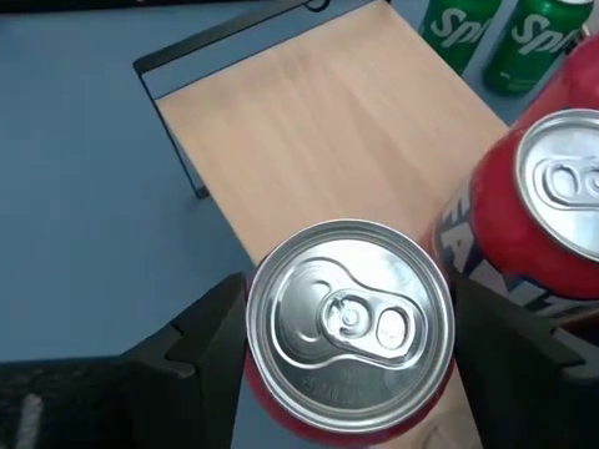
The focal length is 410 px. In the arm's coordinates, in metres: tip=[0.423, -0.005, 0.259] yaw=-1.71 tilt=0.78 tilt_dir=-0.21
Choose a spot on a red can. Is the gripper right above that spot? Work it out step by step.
Red can: at (350, 317)
Where the gripper would land: (352, 294)
Offset right in the picture ≈ -0.003 m
Offset up in the picture ≈ -0.008 m
Picture right, in the arm's axes = (cos(yaw), sin(yaw)) = (cos(-1.71), sin(-1.71)) = (-0.139, -0.990)
Picture up, in the arm's axes = (-sin(yaw), cos(yaw)) = (0.990, -0.139)
Move = offset right · picture right + offset up · picture up = -0.003 · (-0.139, -0.990) + (-0.008) · (0.990, -0.139) = (-0.008, 0.004) m
New position = tip + move = (0.423, -0.005) + (-0.008, 0.004) = (0.415, -0.001) m
Distance to move = √((-0.008)² + 0.004²) = 0.009 m
Lined up (within 0.02 m)? 0.009 < 0.02, so yes
